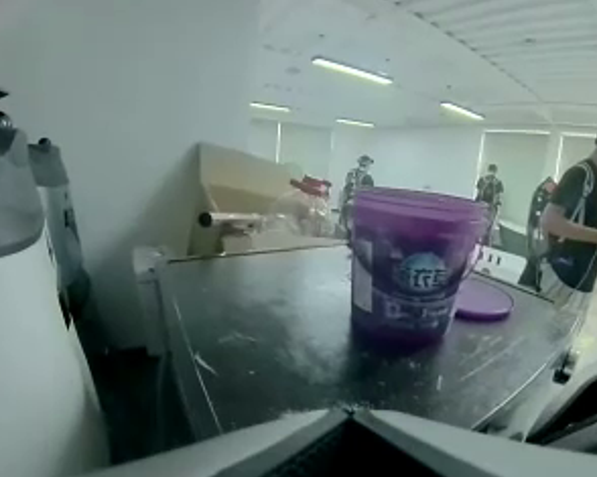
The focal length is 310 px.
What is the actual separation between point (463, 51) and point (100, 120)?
340.5 centimetres

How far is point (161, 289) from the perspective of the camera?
0.440 metres

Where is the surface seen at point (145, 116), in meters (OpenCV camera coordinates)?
(-0.671, -0.528, 1.255)

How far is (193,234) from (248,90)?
2.533ft

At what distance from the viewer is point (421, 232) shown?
11.04 inches

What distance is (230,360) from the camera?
0.937 feet

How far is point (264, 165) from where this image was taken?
5.131ft

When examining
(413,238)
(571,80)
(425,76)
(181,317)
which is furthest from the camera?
(425,76)

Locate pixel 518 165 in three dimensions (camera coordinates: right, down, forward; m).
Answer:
(3.683, -1.308, 4.354)

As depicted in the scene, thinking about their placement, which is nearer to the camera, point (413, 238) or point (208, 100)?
point (413, 238)

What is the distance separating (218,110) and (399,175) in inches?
174.24

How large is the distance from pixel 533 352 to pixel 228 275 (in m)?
0.465

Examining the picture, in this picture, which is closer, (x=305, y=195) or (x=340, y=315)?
(x=340, y=315)

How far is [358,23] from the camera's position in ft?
8.743

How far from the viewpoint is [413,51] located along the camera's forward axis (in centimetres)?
309.1

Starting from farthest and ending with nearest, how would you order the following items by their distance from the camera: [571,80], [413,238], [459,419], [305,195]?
[571,80], [305,195], [413,238], [459,419]

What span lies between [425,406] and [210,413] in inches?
6.89

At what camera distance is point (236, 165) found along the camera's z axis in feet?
4.772

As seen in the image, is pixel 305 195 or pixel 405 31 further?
pixel 405 31

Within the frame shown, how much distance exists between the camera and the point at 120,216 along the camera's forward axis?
130.0 centimetres

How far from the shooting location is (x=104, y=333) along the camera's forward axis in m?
1.343

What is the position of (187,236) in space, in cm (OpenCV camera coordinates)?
(-54.0, -1.3, 148.5)

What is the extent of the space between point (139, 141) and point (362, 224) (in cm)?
128.3
